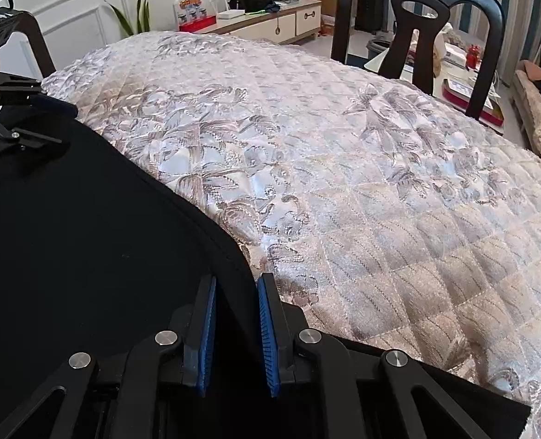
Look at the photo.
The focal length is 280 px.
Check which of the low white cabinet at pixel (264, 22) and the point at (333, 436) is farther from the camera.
The low white cabinet at pixel (264, 22).
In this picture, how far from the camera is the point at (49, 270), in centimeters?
Approximately 12.2 cm.
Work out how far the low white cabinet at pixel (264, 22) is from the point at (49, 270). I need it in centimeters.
Approximately 204.2 cm.
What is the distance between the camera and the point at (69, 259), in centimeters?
Approximately 12.9 cm.
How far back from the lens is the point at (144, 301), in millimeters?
Approximately 119 mm.
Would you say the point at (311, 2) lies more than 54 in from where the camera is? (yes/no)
Yes.
